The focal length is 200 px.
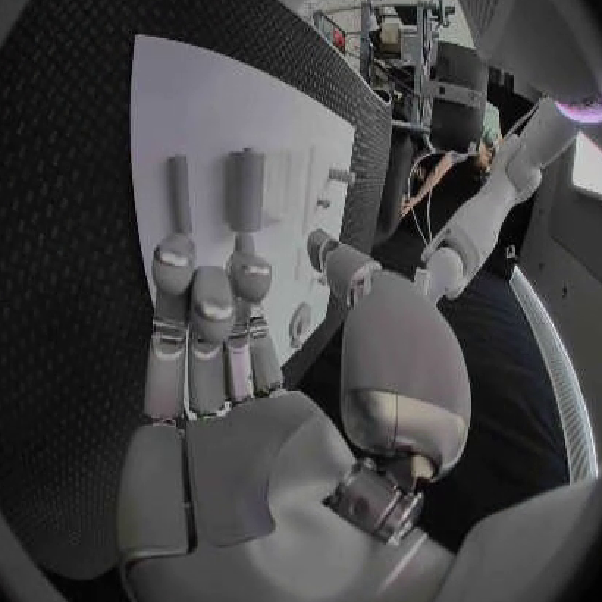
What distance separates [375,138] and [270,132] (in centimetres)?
41.1

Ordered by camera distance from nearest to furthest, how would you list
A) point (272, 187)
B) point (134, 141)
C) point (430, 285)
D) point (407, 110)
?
point (134, 141) → point (272, 187) → point (430, 285) → point (407, 110)

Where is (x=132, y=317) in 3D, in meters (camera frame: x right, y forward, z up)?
(-0.143, 0.130, -0.015)

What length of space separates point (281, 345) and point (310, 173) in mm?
243

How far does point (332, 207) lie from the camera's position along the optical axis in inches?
13.80

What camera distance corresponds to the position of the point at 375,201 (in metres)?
0.608

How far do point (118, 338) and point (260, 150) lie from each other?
0.662 feet

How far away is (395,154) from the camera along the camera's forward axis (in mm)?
1083

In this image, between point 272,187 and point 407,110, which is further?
point 407,110

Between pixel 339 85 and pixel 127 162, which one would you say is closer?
pixel 127 162

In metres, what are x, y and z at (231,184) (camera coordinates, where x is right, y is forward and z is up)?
(-0.067, 0.167, 0.090)

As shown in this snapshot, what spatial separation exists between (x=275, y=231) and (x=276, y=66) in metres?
0.162

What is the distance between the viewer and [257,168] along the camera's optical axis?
14.8 centimetres

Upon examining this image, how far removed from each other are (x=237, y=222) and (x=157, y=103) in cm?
10.8

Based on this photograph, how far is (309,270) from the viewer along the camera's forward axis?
1.172 feet

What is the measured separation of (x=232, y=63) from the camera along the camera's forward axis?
0.115 metres

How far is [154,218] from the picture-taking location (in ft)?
0.395

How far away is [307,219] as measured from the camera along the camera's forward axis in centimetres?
29.2

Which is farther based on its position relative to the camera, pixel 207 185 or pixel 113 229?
pixel 207 185

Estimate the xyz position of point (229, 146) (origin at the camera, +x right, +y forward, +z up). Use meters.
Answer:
(-0.065, 0.150, 0.114)

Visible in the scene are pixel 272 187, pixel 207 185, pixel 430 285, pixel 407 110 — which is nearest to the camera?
pixel 207 185

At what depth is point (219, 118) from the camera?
0.428 feet

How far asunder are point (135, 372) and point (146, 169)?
0.147m
